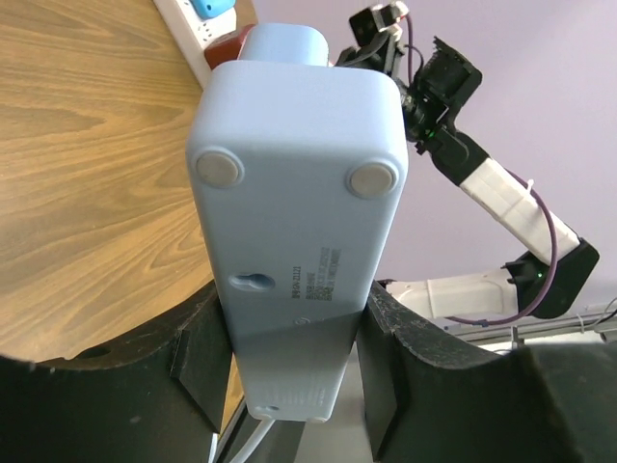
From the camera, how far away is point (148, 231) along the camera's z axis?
13.34 inches

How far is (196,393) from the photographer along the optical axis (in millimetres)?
92

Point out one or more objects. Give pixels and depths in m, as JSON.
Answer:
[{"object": "light-blue block", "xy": [285, 42], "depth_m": 0.094}, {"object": "light-blue socket strip", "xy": [299, 212], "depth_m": 0.077}]

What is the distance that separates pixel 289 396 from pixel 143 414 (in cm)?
10.5

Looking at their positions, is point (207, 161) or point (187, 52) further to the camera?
point (187, 52)

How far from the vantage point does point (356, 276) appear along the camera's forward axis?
9.5 cm

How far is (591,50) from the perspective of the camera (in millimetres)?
714

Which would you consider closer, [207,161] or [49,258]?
[207,161]

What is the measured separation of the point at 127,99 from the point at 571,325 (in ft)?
3.147

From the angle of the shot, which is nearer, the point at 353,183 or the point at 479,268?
the point at 353,183

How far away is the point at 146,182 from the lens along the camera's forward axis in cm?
35.0

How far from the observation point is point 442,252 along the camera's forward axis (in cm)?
90.3

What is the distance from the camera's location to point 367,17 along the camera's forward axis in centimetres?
47.3

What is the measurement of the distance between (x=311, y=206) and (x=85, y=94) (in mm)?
312

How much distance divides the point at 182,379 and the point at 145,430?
0.017 metres

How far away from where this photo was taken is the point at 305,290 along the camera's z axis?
0.327 ft

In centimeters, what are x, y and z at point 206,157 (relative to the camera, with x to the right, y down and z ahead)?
(-1.8, -1.4, 6.6)

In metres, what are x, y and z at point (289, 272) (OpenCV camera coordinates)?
(-0.005, 0.009, 0.094)
